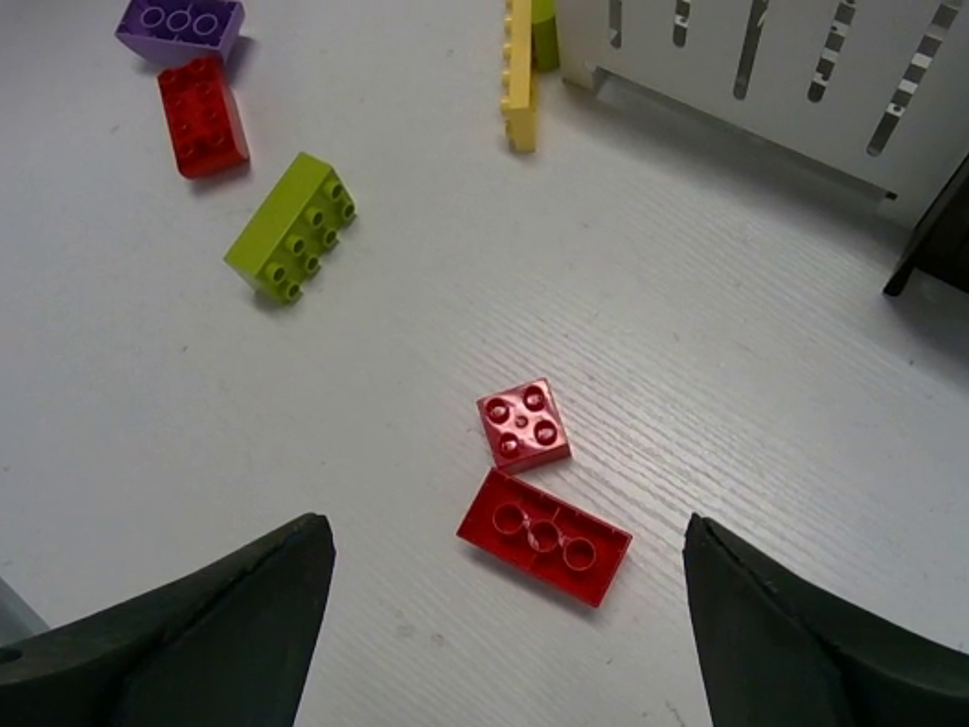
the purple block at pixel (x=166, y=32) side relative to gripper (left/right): Left
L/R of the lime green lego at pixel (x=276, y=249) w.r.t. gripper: Left
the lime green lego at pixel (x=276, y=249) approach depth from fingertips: 20 centimetres
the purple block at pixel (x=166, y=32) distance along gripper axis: 34 centimetres
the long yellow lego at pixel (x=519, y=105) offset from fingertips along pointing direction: 25 centimetres
